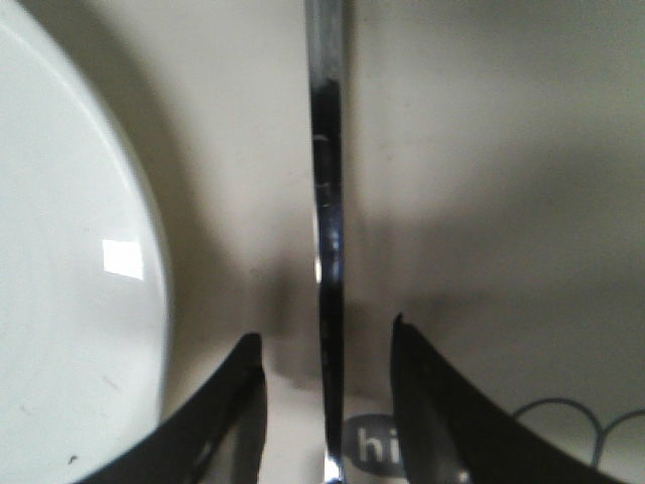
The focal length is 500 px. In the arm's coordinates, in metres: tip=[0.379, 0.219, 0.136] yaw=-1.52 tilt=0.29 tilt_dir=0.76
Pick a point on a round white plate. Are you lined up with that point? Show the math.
Round white plate: pixel (84, 291)
Going straight down, the gripper lands at: (341, 345)
Offset right in the picture: about -0.071 m
Offset up in the picture: about 0.014 m
Picture right, in the arm's axes = (cos(yaw), sin(yaw)) = (cos(-1.52), sin(-1.52)) = (0.051, -0.999)
Picture up, in the arm's axes = (-sin(yaw), cos(yaw)) = (0.999, 0.051)
Move = offset right * picture right + offset up * picture up = -0.071 * (0.051, -0.999) + 0.014 * (0.999, 0.051) = (0.010, 0.072) m
Goal = tip + move = (0.379, 0.219) + (0.010, 0.072) = (0.389, 0.291) m
Distance to move = sqrt(0.010^2 + 0.072^2) = 0.073 m
Lined up (within 0.02 m)? 0.073 >= 0.02, so no
